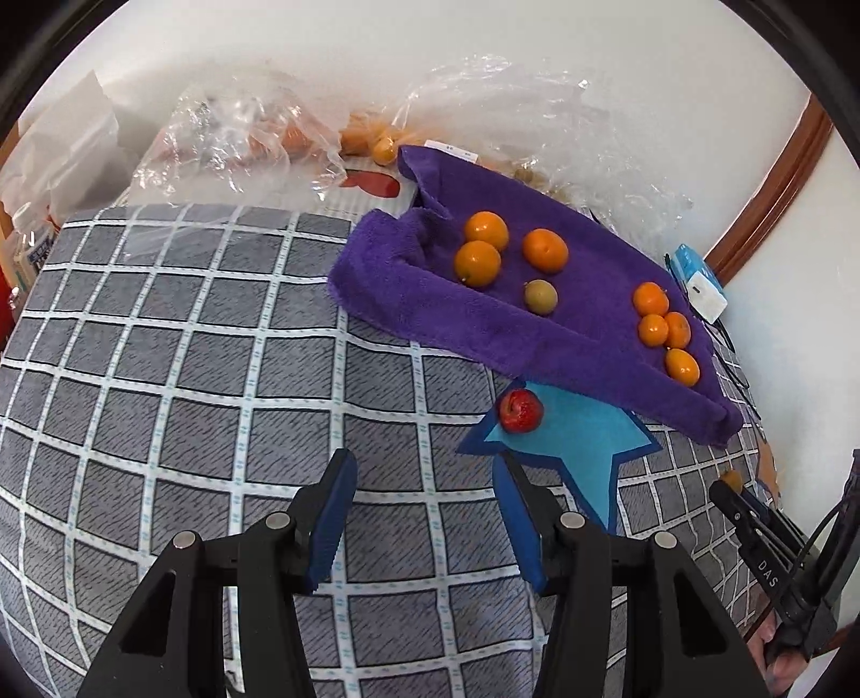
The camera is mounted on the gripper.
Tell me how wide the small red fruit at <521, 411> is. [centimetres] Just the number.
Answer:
2.4
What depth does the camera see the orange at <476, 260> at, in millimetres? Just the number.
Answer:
199
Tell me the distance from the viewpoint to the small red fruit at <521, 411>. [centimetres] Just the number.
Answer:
16.1
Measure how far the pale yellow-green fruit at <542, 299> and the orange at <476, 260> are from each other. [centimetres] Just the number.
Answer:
5.3
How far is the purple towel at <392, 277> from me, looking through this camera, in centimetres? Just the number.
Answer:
15.7
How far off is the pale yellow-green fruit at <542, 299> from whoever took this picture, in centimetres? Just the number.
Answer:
21.2
